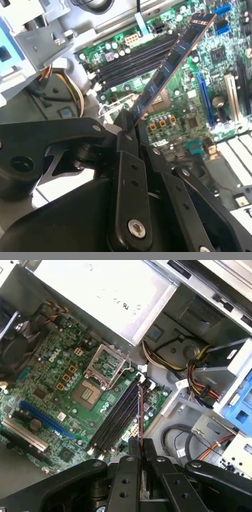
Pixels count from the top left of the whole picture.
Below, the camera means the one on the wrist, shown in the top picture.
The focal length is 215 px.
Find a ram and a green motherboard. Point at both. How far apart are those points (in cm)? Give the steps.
Ram: at (171, 62), depth ≈ 14.1 cm
Green motherboard: at (220, 59), depth ≈ 32.7 cm
Difference in the image plane ≈ 13.4 cm
Depth difference = 32.7 − 14.1 = 18.6 cm
Total distance = √(difference in the image plane² + depth difference²) = √(13.4² + 18.6²) = 22.9 cm
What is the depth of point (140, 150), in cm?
12.4
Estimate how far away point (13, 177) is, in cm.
6.3
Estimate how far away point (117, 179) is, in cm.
8.0
